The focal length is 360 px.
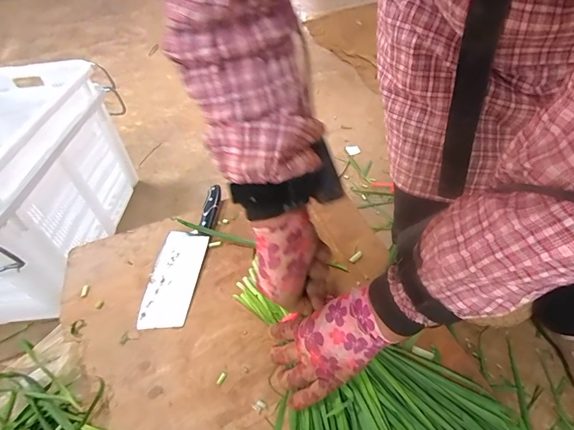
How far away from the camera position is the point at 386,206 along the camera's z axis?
1139 millimetres

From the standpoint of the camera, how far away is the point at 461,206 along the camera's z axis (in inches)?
10.39

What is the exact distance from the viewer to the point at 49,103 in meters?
1.475

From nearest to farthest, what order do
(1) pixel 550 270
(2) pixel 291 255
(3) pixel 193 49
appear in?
(1) pixel 550 270, (3) pixel 193 49, (2) pixel 291 255

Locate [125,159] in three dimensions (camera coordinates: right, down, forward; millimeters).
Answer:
(-570, -196, 1342)

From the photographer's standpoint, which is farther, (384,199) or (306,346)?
(384,199)

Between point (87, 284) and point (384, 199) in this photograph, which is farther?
point (384, 199)

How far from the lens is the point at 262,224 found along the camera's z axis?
0.331 meters

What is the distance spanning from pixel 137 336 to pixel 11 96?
1201mm

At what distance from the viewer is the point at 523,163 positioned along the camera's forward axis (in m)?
0.201

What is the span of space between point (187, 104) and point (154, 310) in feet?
5.171

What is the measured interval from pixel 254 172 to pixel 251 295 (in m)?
0.229

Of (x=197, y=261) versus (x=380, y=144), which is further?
(x=380, y=144)

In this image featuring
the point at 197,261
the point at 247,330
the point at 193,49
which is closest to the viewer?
the point at 193,49

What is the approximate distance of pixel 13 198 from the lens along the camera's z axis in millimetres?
823

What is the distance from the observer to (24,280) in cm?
84.5

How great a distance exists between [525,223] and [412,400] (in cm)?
25.1

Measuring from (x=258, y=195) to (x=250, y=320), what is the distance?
25.0 centimetres

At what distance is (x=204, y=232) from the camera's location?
63.9cm

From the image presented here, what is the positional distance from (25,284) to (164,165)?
76.4cm

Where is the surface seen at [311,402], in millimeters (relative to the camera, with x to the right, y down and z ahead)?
(27, 195, 372)

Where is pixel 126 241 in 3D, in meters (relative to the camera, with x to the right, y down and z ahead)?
(-0.282, 0.048, 0.668)

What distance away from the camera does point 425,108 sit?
0.426 metres
